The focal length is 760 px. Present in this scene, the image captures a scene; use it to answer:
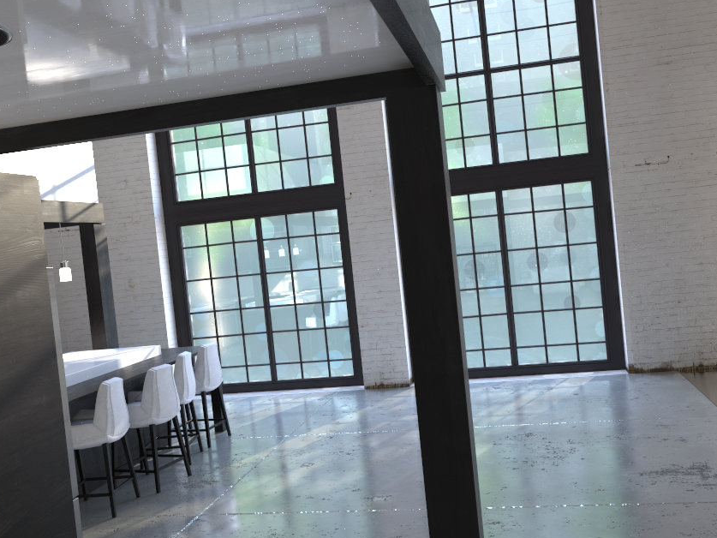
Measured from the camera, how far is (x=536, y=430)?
6.48m

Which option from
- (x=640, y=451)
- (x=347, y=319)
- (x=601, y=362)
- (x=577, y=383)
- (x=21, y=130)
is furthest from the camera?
(x=347, y=319)

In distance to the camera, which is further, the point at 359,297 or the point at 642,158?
the point at 359,297

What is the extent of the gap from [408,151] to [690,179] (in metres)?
6.83

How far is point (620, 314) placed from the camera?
8693mm

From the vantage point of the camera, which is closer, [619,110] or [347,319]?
[619,110]

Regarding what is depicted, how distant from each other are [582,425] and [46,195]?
16.7 feet

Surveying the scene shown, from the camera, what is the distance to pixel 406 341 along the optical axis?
905 cm

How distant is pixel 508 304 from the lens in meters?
8.98

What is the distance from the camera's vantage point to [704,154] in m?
8.18

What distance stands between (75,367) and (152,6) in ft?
16.8

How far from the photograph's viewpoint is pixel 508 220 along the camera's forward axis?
8965 millimetres

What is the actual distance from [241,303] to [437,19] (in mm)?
4251

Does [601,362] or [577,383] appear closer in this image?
[577,383]

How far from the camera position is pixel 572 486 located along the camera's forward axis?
5017 millimetres

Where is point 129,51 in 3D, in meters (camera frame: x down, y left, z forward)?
(-0.56, 0.59, 1.97)

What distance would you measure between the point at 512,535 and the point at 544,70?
6.02 m

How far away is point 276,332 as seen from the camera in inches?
380

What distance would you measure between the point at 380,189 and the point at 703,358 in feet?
13.3

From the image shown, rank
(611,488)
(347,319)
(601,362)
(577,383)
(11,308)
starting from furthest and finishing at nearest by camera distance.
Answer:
1. (347,319)
2. (601,362)
3. (577,383)
4. (611,488)
5. (11,308)

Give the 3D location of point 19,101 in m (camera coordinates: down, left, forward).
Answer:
(-0.53, 1.07, 2.40)

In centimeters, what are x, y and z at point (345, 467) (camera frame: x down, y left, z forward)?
(156, 10, 597)

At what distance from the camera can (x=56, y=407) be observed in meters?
3.47
